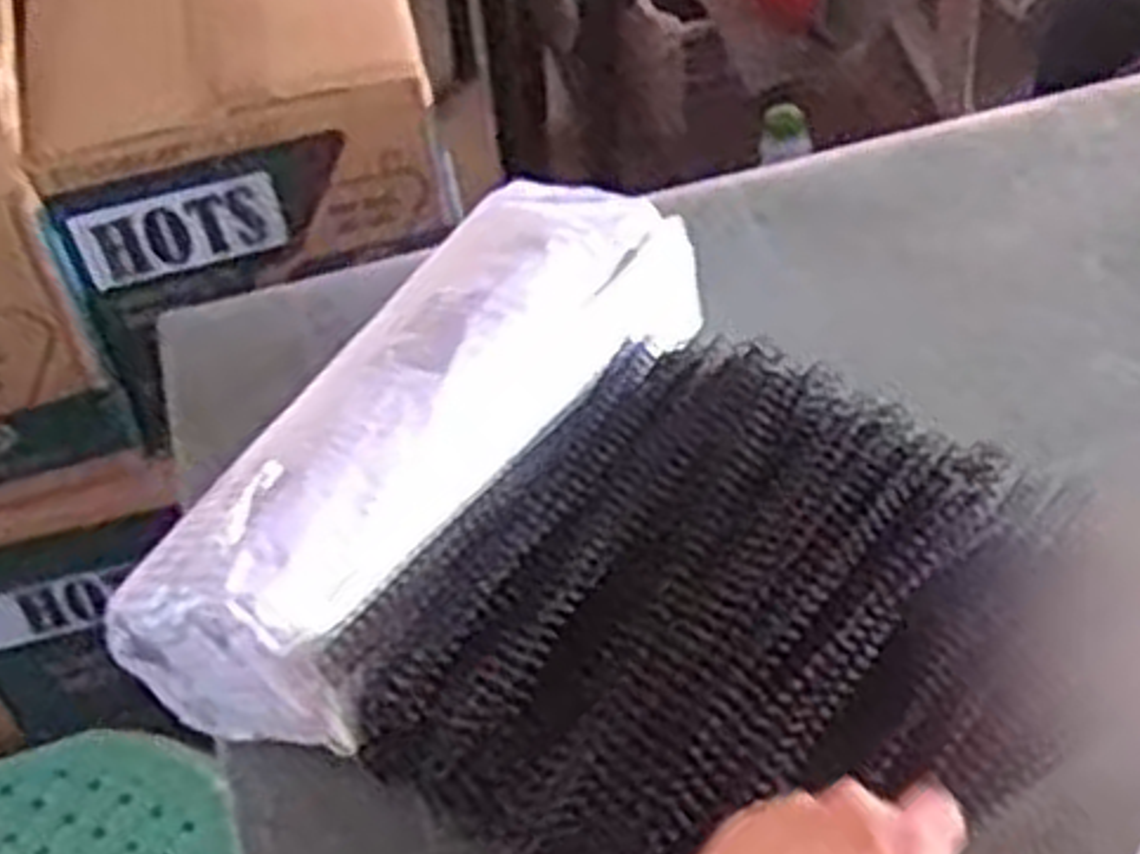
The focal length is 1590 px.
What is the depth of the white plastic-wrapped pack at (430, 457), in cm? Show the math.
Opposite edges: (657, 207), (180, 723)
Real size ≈ 27.5 cm
Size in pixels = sqrt((657 - 180)^2 + (723 - 207)^2) = 703 px
Distance = focal length * real size / size in pixels = 1590 * 27.5 / 703 = 62.2 cm
